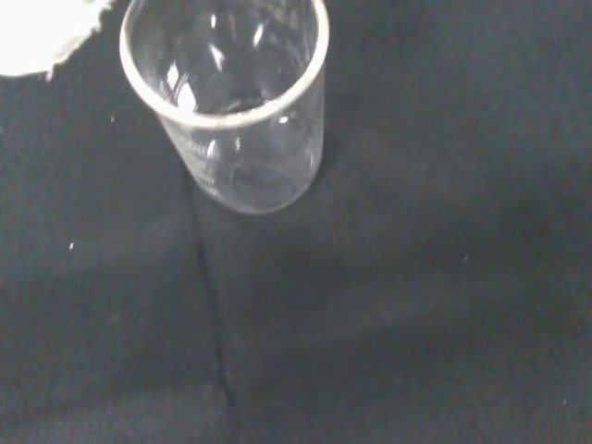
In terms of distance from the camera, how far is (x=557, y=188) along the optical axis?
0.269 metres

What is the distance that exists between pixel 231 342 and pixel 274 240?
0.050m

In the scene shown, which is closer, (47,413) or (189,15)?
(189,15)

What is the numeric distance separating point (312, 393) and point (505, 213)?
0.400 feet

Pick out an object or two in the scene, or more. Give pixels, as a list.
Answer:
- beaker (232, 103)

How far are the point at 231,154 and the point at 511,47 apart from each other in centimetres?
17.5

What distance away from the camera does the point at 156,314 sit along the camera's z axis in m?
0.255

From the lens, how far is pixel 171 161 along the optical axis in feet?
0.917

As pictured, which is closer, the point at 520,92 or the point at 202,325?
the point at 202,325

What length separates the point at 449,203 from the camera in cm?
26.8

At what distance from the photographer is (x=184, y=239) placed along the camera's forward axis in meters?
0.266

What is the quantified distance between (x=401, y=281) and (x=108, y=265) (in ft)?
0.443

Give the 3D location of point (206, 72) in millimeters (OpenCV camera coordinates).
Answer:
(-39, -64, 243)

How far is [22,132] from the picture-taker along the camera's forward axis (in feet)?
0.940

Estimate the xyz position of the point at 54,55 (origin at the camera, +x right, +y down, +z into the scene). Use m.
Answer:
(-0.129, -0.088, 0.301)

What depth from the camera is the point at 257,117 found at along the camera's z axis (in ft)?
0.582

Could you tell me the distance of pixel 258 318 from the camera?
25.3cm
